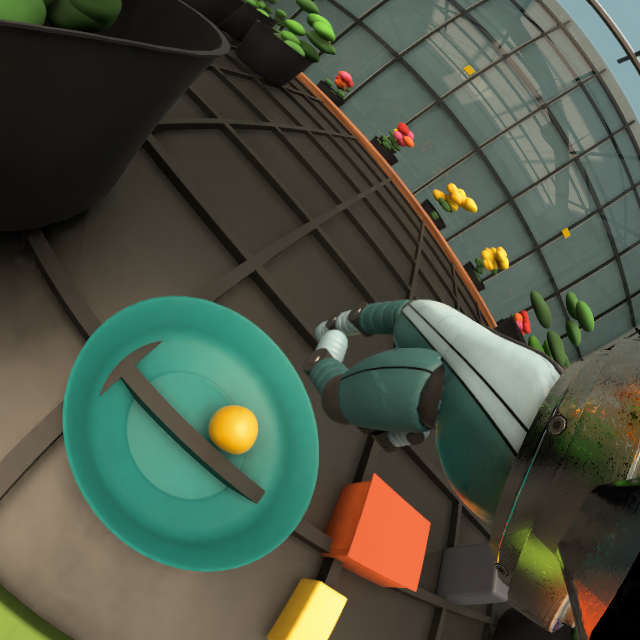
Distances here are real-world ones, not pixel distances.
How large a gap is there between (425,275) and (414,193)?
10.918 ft

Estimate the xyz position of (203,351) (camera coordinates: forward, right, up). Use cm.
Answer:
(27.8, -11.1, -3.0)

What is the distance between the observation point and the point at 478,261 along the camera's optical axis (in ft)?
6.942

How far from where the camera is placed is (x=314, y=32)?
754mm

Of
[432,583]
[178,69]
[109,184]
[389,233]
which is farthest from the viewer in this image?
[389,233]

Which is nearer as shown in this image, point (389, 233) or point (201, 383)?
point (201, 383)

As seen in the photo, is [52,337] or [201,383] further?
[201,383]

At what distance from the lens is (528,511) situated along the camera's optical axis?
3.5 cm

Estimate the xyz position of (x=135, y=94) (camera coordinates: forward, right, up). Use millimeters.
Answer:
(130, -114, 140)

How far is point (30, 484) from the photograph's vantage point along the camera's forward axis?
12.5 centimetres

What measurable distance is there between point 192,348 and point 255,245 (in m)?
0.217

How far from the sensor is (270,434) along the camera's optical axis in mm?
287

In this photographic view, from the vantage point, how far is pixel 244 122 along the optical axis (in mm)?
568

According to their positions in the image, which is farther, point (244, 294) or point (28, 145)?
point (244, 294)

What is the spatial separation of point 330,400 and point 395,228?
3.494 feet

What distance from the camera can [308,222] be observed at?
0.546 meters

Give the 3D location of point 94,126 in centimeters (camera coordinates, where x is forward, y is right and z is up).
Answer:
(13.0, -14.2, 12.2)

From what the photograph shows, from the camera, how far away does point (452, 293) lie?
46.90 inches

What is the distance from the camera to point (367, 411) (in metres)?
0.087

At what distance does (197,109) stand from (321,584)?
0.784 metres

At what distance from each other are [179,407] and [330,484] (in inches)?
7.87

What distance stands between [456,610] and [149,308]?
2.125 feet

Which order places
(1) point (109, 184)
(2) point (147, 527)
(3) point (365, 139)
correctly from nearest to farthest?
(2) point (147, 527) < (1) point (109, 184) < (3) point (365, 139)
